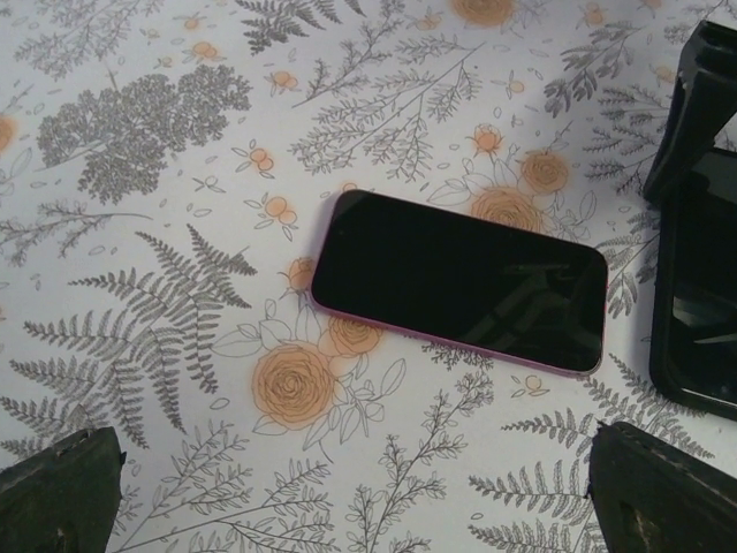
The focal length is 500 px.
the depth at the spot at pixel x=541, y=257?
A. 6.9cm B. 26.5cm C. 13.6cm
B.
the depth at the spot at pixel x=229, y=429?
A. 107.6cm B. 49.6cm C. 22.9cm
C.
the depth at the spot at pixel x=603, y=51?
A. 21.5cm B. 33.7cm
B.
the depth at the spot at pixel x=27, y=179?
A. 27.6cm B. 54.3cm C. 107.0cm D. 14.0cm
A.
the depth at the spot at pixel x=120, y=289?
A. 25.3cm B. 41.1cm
A.
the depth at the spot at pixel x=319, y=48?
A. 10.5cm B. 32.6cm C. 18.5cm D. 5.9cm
B.
